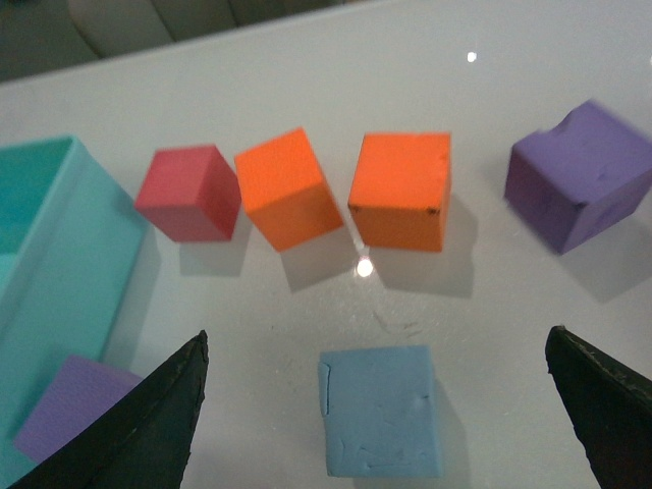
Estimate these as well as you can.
1. If the gripper is at the image centre, which way, left or right, must it move in the image to reach the turquoise bin near (71,226)?
Left.
2. If you were aiming the camera, would you swing it right or left to put the turquoise bin near (71,226) dead centre?
Left.
